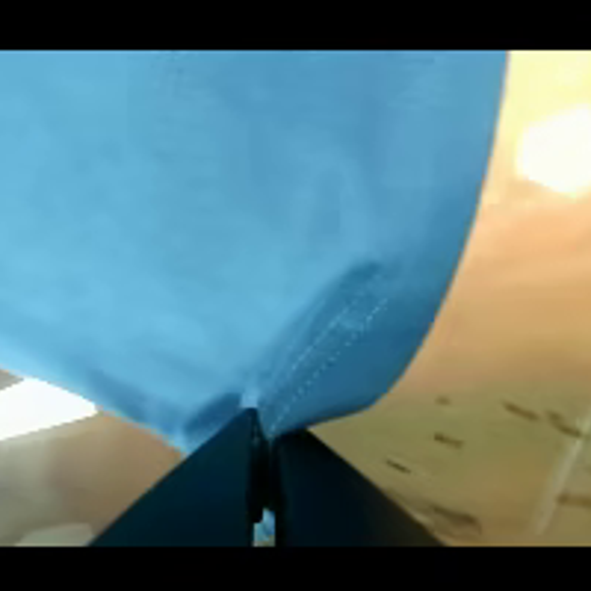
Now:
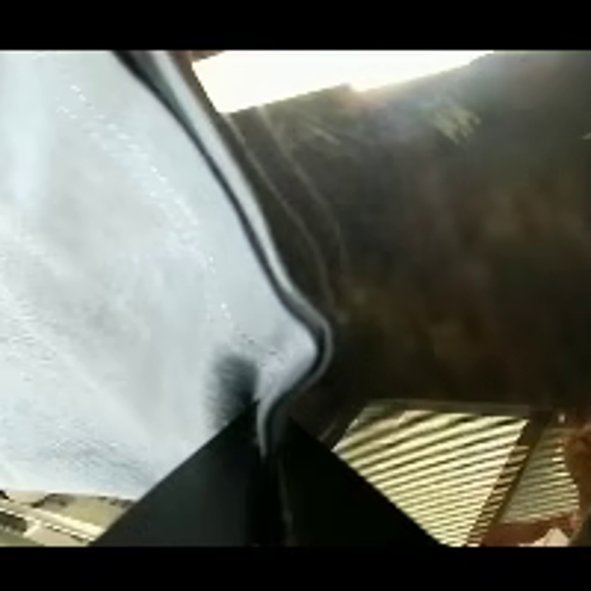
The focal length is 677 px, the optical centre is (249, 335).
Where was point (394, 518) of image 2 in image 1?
on the gripper
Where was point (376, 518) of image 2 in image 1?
on the gripper
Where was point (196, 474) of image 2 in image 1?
on the gripper
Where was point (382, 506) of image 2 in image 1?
on the gripper
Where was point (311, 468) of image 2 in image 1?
on the gripper
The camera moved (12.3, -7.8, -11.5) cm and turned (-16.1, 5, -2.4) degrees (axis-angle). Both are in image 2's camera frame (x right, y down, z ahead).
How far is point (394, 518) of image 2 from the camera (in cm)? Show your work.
Same point in image 1: it moves with the camera, so can't triangulate
Depth ≈ 13.3 cm
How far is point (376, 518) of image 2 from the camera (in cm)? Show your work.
Same point in image 1: it moves with the camera, so can't triangulate
Depth ≈ 13.3 cm
